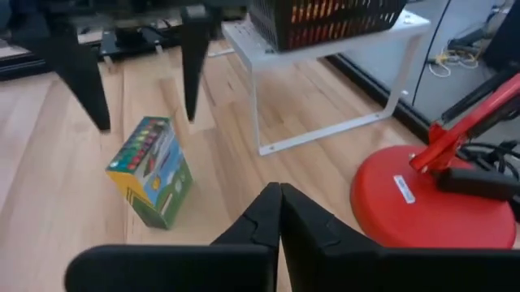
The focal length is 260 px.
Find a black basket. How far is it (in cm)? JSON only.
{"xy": [298, 23], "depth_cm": 22.9}
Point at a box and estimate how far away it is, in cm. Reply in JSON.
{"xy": [147, 169], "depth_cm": 23.3}
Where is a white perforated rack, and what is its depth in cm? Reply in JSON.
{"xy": [258, 56], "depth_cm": 25.7}
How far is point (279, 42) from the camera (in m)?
0.244
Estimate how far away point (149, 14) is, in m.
0.185
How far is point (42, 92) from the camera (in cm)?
48.7
